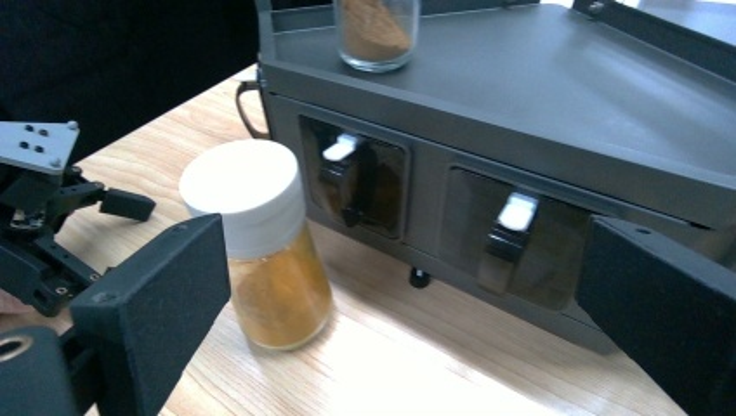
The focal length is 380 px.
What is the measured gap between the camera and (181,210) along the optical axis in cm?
34.8

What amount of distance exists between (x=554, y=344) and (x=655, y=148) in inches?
5.00

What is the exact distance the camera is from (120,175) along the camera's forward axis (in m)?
0.387

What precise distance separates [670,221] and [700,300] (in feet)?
0.349

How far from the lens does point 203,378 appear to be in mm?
226

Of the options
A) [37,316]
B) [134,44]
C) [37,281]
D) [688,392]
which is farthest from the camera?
[134,44]

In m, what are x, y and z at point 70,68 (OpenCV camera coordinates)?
(-0.752, -0.354, 0.949)

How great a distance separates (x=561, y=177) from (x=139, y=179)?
1.257 feet

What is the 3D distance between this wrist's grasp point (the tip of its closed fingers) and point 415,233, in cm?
13.3

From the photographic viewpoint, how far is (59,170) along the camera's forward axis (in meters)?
0.208

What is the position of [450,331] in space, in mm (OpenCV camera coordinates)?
(53, 80, 243)

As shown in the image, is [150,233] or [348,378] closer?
[348,378]

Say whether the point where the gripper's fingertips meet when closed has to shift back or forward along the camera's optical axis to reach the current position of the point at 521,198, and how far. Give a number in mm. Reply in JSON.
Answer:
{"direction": "forward", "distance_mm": 63}

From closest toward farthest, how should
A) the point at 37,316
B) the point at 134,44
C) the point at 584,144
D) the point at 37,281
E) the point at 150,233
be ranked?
the point at 584,144, the point at 37,281, the point at 37,316, the point at 150,233, the point at 134,44

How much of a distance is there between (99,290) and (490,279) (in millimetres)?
155

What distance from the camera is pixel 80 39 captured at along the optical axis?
3.115 ft

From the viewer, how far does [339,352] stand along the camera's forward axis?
0.235m

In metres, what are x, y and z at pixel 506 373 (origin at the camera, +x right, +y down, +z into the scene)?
(0.082, 0.098, 0.223)

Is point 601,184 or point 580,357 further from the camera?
point 580,357

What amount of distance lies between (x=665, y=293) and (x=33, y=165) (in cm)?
27.0

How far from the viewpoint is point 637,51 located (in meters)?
0.273

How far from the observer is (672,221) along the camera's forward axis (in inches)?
5.82

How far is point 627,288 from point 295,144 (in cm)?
20.7

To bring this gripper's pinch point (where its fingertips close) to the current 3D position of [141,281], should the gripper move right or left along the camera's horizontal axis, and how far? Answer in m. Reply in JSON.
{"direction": "left", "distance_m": 0.046}

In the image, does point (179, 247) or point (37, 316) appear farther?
point (37, 316)

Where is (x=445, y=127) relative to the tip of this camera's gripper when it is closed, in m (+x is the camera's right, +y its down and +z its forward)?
(0.029, -0.046, 0.072)

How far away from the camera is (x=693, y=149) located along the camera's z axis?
190 mm
